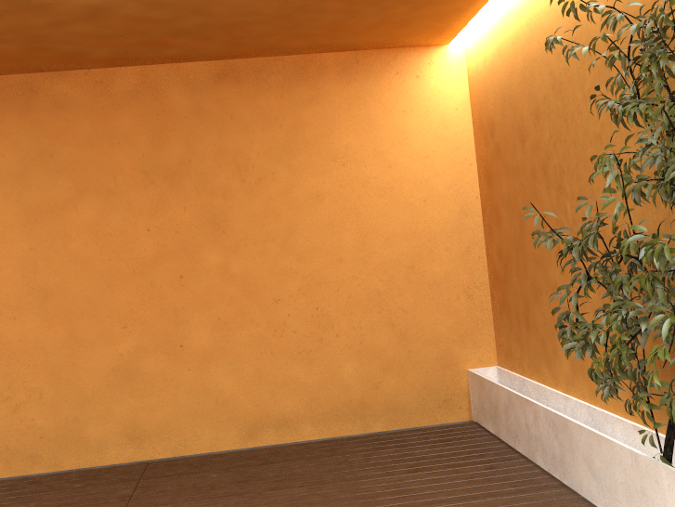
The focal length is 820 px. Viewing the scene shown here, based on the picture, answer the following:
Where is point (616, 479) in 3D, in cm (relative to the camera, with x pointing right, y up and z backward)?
(132, -107, -395)

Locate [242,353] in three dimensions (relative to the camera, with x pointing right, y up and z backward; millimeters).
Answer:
(-727, -765, -6366)

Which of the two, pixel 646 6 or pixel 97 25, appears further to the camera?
pixel 97 25

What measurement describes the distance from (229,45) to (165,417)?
283 centimetres

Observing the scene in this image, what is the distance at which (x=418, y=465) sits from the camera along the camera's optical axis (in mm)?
5326

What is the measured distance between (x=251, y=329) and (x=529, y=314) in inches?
83.1

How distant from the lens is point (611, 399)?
4.51 meters

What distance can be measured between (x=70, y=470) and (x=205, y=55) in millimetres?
3265

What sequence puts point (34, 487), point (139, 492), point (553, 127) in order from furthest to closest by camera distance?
point (34, 487) → point (139, 492) → point (553, 127)

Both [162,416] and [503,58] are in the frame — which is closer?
[503,58]

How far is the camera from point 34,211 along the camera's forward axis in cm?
621

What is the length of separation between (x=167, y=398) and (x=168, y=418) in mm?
147

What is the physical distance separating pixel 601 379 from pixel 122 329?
3850 millimetres

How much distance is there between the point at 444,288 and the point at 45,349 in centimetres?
309

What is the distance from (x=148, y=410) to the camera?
629 centimetres

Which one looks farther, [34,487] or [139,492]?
[34,487]

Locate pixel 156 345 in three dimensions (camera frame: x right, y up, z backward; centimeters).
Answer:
(-138, -70, -630)

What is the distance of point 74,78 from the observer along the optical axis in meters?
6.25

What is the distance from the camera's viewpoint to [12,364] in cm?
618

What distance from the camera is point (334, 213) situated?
645cm

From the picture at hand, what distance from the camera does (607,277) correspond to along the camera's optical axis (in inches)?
134

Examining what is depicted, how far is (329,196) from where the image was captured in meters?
6.45

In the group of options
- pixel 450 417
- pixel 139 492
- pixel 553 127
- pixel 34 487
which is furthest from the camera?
pixel 450 417
